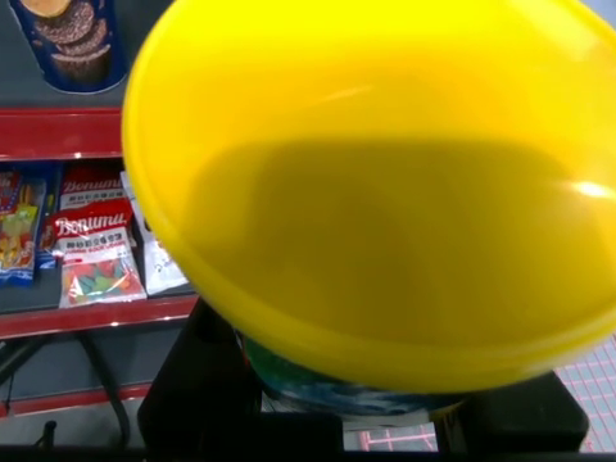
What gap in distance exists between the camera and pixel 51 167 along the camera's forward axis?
73.5 centimetres

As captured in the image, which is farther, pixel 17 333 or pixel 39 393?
pixel 39 393

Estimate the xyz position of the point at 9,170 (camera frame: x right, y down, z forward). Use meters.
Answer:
(-0.510, -0.104, 0.709)

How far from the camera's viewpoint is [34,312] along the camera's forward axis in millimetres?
638

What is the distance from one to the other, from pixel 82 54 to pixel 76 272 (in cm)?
45.0

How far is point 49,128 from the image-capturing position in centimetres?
33.8

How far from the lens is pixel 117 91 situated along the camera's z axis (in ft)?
1.115

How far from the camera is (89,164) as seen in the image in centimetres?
76.9

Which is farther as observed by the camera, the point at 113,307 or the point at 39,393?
the point at 39,393

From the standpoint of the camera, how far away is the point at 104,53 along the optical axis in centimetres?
31.4

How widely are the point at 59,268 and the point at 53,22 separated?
0.493 metres

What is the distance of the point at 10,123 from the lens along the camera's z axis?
33.0 centimetres

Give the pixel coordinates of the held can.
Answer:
[408,180]

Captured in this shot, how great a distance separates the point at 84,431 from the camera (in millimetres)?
955

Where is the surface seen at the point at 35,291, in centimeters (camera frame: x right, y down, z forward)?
(-42.5, 9.5, 64.7)

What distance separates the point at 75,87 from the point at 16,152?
76 mm

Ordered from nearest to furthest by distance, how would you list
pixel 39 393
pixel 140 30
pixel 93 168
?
pixel 140 30 → pixel 93 168 → pixel 39 393

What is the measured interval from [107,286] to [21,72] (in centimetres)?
40.4
